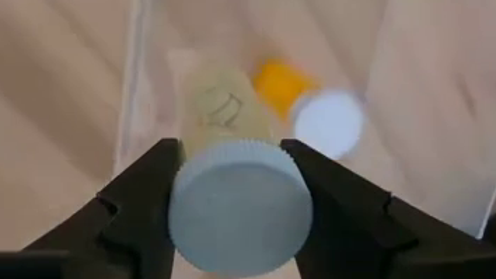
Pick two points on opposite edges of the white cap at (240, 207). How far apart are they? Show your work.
Real size ≈ 2.6 cm
Edge pixels: (240, 140), (240, 276)
Size in pixels = 276 - 140 = 136 px
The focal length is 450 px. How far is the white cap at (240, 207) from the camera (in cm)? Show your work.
Depth = focal length * real size / size in pixels = 450 * 2.6 / 136 = 8.6 cm
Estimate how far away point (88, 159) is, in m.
0.222
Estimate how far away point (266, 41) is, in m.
0.217
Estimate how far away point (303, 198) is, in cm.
8.2
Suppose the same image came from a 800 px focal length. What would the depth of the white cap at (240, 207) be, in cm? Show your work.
Depth = focal length * real size / size in pixels = 800 * 2.6 / 136 = 15.3 cm
